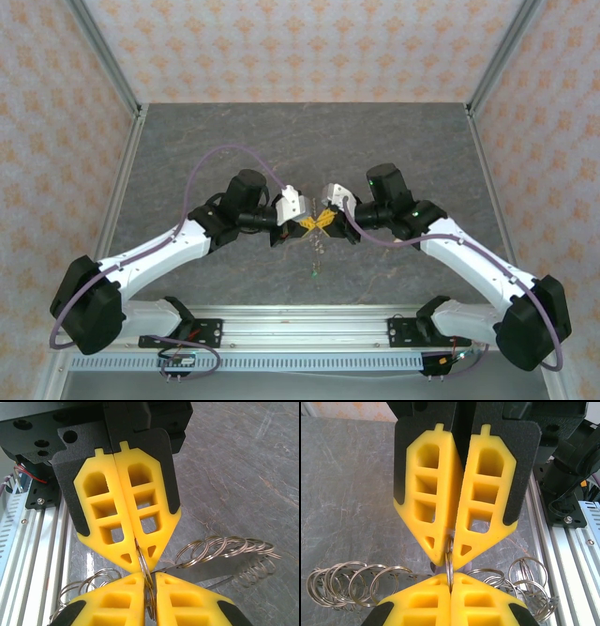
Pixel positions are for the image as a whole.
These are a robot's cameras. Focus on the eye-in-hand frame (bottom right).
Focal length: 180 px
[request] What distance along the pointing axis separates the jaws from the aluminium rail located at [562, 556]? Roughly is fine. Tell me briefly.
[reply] About 18cm along the axis.
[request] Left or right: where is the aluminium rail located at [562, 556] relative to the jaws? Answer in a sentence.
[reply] It's right for the aluminium rail located at [562, 556].
